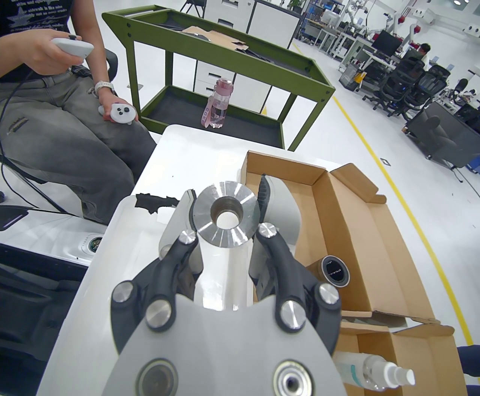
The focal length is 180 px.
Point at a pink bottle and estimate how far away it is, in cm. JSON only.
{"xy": [217, 105], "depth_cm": 81.4}
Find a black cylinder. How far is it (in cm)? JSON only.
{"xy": [334, 270], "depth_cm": 30.0}
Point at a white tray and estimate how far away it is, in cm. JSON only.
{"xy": [123, 240], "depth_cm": 31.1}
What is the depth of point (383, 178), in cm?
175.9
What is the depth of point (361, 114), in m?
2.73
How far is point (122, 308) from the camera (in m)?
0.06
